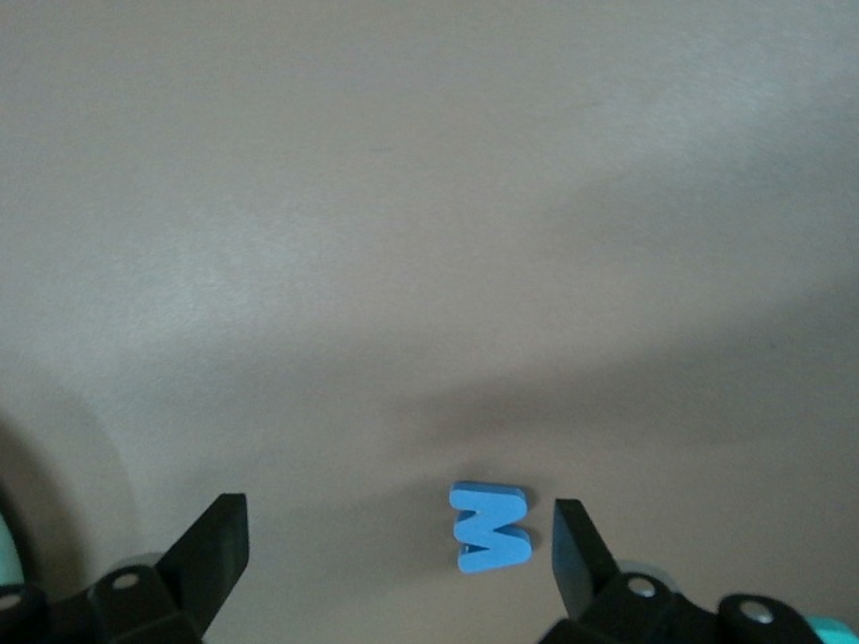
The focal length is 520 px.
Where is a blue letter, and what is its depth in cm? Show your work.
Pixel: (489, 527)
Edge pixels: (486, 484), (496, 568)
Size in pixels = √((496 - 486)² + (568 - 484)²) = 85 px
Real size ≈ 3.7 cm
Depth = focal length · real size / size in pixels = 520 · 3.7 / 85 = 22.6 cm
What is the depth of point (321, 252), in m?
0.212
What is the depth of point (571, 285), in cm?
20.1
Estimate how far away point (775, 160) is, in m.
0.184
